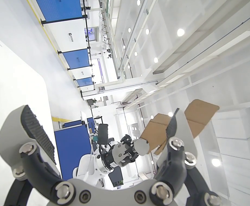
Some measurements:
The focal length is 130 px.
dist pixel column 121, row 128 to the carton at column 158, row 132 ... 6.44 m
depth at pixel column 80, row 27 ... 3.45 m
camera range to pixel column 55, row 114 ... 2.75 m
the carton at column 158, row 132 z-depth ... 0.38 m
